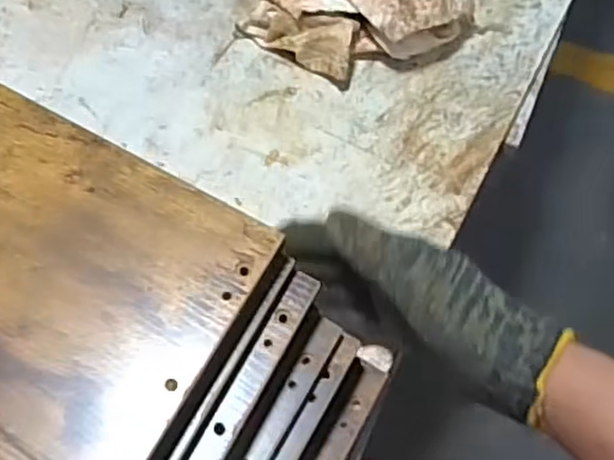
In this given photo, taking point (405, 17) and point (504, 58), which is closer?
point (405, 17)

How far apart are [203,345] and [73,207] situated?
10.1 cm

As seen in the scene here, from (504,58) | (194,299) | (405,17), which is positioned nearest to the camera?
(194,299)

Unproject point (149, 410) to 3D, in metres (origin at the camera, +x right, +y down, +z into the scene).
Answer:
(-0.071, 0.079, 0.300)

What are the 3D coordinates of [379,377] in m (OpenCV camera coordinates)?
(0.044, 0.092, 0.446)

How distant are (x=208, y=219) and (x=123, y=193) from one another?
0.158 ft

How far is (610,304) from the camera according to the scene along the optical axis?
5.340 feet

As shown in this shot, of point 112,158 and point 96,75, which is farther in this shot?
point 96,75

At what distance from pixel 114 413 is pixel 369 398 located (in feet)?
0.622

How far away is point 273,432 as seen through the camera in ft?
1.230

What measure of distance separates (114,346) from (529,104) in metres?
0.412

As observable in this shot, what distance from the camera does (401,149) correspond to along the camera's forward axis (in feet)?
1.751

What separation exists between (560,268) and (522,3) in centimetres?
112.3

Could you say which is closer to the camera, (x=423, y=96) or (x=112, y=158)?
(x=112, y=158)

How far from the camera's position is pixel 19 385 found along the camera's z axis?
298mm

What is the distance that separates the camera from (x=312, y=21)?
1.757 ft

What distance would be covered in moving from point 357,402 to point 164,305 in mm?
171

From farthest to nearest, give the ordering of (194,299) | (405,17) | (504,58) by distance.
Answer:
(504,58) → (405,17) → (194,299)

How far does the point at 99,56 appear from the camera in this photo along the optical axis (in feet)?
1.835

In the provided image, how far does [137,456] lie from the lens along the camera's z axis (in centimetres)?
29.3

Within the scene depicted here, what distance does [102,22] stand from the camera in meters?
0.574

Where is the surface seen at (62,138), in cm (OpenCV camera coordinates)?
(-13.6, -5.0, 35.3)

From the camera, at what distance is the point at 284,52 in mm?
563
